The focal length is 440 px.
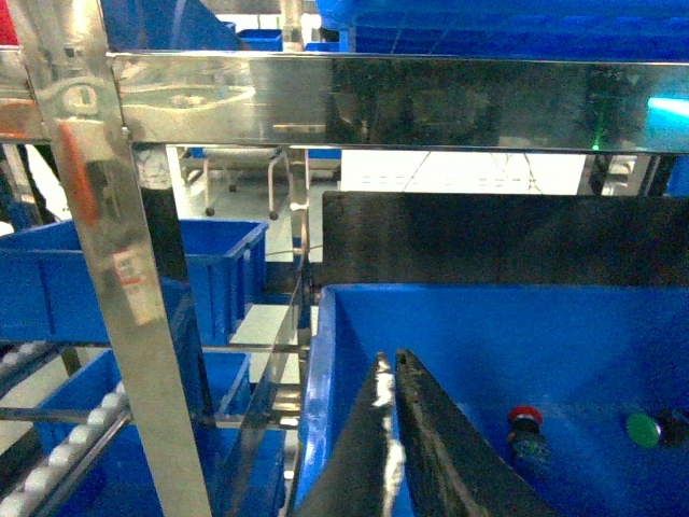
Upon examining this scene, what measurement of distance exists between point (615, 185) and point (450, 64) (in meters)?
0.90

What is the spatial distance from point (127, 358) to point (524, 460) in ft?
1.32

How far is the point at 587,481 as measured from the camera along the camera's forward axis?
17.92 inches

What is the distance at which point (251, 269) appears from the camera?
868mm

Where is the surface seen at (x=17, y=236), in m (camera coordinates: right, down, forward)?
(-0.618, -0.056, 0.798)

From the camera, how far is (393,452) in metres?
0.07

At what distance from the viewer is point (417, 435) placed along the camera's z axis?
0.08 m

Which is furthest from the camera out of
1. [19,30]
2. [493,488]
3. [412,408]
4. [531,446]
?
[531,446]

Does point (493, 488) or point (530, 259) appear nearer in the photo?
point (493, 488)

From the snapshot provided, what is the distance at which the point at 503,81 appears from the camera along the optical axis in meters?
0.17

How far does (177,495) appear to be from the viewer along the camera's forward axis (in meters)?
0.29

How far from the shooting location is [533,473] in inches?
18.11

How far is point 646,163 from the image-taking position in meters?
0.86

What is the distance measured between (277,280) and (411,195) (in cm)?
57.4

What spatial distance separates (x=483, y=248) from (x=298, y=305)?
0.47 m

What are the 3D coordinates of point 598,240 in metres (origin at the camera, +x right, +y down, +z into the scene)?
(0.284, -0.030, 0.504)

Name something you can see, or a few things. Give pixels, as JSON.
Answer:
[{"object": "steel post", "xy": [112, 269]}]
